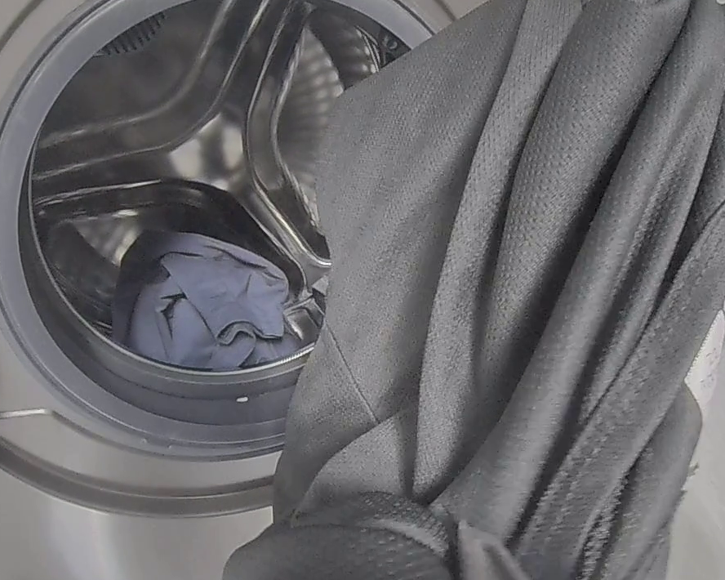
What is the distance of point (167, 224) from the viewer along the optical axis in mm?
496

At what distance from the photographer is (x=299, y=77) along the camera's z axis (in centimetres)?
48.4

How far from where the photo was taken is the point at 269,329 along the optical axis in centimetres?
42.7

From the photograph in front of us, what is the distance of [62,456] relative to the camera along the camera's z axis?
244 mm

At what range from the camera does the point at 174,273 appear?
0.40 meters

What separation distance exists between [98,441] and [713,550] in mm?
988

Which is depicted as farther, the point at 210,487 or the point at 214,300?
the point at 214,300

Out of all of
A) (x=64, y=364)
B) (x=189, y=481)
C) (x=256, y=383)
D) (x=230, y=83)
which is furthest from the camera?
(x=230, y=83)

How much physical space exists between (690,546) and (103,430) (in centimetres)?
92.9

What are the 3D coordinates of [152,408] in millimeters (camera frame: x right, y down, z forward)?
(-149, 80, 281)

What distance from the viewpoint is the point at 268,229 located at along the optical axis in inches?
21.62

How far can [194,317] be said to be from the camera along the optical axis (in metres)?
0.39

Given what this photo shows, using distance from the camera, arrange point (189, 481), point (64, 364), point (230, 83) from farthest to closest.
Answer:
point (230, 83)
point (189, 481)
point (64, 364)

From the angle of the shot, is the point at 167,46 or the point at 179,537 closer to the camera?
the point at 179,537

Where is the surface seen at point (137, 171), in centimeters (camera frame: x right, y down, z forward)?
(-25.5, -13.2, 45.0)

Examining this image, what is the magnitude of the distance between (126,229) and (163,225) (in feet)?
0.14

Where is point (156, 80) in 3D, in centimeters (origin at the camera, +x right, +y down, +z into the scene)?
(-22.2, -22.0, 41.0)

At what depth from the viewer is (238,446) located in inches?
12.07

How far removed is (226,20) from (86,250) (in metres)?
0.30

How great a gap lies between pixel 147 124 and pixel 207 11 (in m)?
0.14

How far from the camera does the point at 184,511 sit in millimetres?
306

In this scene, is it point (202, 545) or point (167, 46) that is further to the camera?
point (167, 46)

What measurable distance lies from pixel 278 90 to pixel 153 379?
1.125 ft
